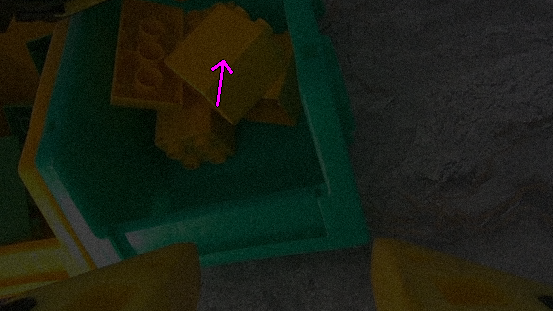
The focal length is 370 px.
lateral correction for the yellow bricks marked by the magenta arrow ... left
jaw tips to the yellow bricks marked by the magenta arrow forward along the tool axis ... 8.3 cm
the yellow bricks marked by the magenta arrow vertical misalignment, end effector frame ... up by 2.7 cm
